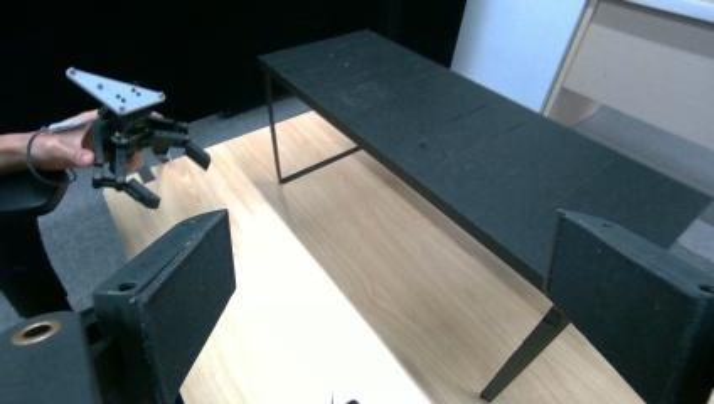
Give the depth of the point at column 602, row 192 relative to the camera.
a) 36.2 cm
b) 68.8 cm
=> a
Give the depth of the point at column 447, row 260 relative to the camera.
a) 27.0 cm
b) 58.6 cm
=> b
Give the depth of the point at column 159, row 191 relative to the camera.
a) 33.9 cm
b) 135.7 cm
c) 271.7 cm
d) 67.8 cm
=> d
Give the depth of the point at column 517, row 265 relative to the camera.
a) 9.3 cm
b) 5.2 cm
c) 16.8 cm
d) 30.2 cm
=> d
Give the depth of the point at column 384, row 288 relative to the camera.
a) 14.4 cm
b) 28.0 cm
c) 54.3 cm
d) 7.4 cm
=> c
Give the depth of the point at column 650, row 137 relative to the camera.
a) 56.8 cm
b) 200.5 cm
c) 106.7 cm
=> b
